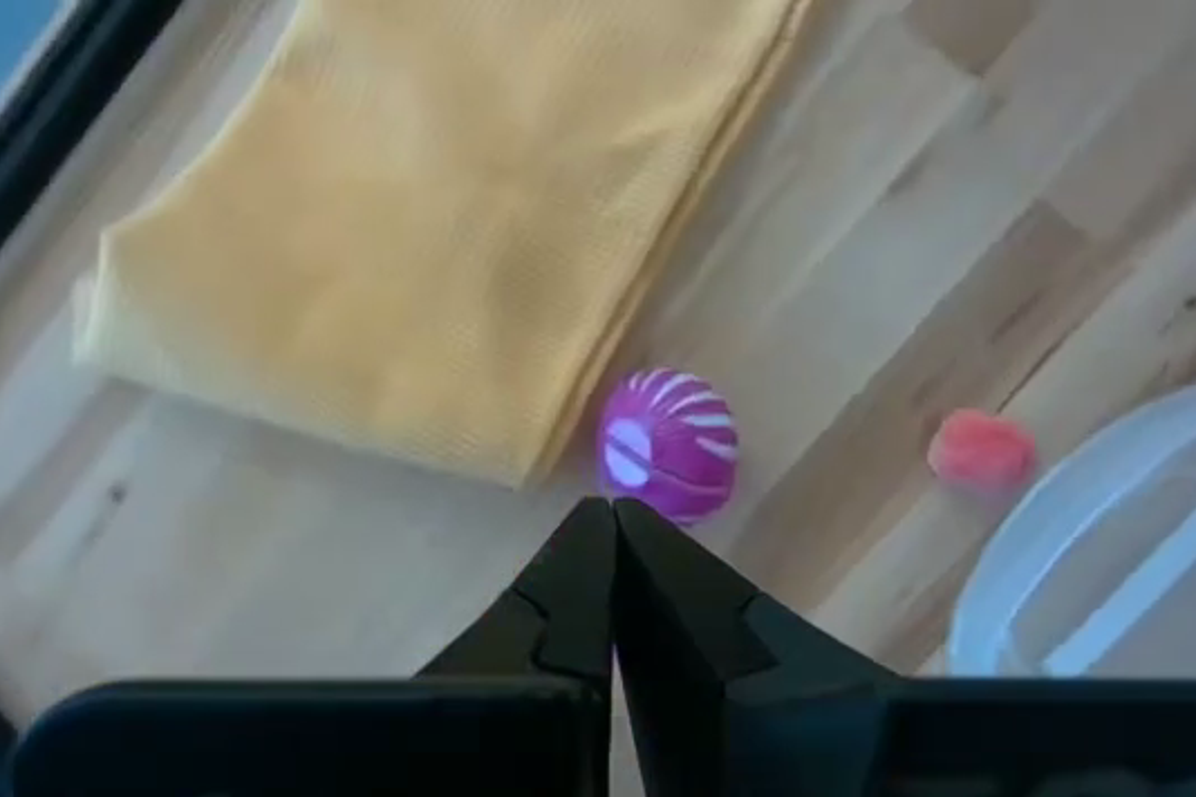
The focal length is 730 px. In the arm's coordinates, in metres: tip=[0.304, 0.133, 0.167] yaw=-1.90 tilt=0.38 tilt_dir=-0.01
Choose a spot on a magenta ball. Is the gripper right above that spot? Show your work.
Magenta ball: at (668, 439)
Where the gripper would land: (639, 471)
Error right in the picture ≈ 0.010 m
Error up in the picture ≈ 0.011 m
Picture right, in the arm's axes = (cos(yaw), sin(yaw)) = (cos(-1.90), sin(-1.90)) = (-0.323, -0.946)
Picture up, in the arm's axes = (-sin(yaw), cos(yaw)) = (0.946, -0.323)
Move = error right × picture right + error up × picture up = 0.010 × (-0.323, -0.946) + 0.011 × (0.946, -0.323) = (0.007, -0.013) m
Goal = tip + move = (0.304, 0.133) + (0.007, -0.013) = (0.311, 0.120) m
Length of the move = √(0.007² + (-0.013)²) = 0.015 m
Lined up (within 0.02 m)? 0.015 < 0.02, so yes
